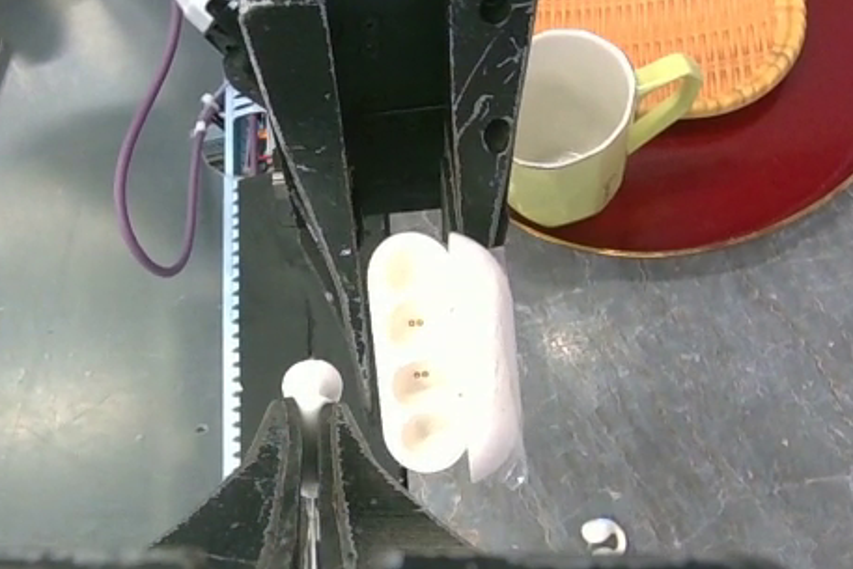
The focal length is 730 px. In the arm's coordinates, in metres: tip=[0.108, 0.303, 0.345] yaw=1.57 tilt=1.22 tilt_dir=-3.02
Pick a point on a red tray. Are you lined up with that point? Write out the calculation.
Red tray: at (727, 180)
Spot straight below the gripper: (489, 521)
Error right in the picture ~ 0.163 m
Error up in the picture ~ 0.201 m
Picture right, in the arm's axes = (cos(yaw), sin(yaw)) = (cos(1.57), sin(1.57)) = (0.001, 1.000)
Picture up, in the arm's axes = (-sin(yaw), cos(yaw)) = (-1.000, 0.001)
Move = error right * picture right + error up * picture up = 0.163 * (0.001, 1.000) + 0.201 * (-1.000, 0.001) = (-0.201, 0.163) m
Goal = tip + move = (0.108, 0.303) + (-0.201, 0.163) = (-0.093, 0.466) m
Distance to move = sqrt((-0.201)**2 + 0.163**2) = 0.259 m
Lined up (within 0.02 m)? 0.259 >= 0.02, so no
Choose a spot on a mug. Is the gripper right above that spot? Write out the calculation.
Mug: at (581, 127)
Spot straight below the gripper: (489, 521)
Error right in the picture ~ 0.077 m
Error up in the picture ~ 0.212 m
Picture right, in the arm's axes = (cos(yaw), sin(yaw)) = (cos(1.57), sin(1.57)) = (0.001, 1.000)
Picture up, in the arm's axes = (-sin(yaw), cos(yaw)) = (-1.000, 0.001)
Move = error right * picture right + error up * picture up = 0.077 * (0.001, 1.000) + 0.212 * (-1.000, 0.001) = (-0.212, 0.077) m
Goal = tip + move = (0.108, 0.303) + (-0.212, 0.077) = (-0.104, 0.380) m
Distance to move = sqrt((-0.212)**2 + 0.077**2) = 0.226 m
Lined up (within 0.02 m)? 0.226 >= 0.02, so no
